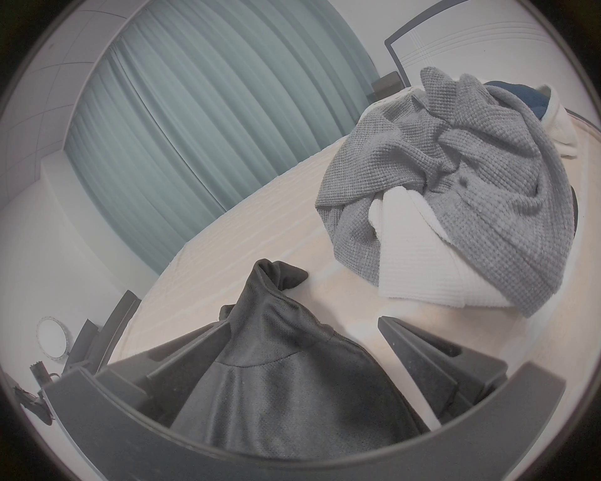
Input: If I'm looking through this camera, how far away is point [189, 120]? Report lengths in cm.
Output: 94.5 cm.
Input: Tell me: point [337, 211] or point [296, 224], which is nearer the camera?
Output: Point [337, 211].
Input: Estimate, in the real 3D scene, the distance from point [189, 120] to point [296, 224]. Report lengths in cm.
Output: 143.1 cm.
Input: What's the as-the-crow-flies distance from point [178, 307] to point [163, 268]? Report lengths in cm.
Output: 217.5 cm.
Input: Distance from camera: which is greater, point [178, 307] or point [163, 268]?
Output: Point [163, 268].
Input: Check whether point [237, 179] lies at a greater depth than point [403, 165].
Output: Yes.
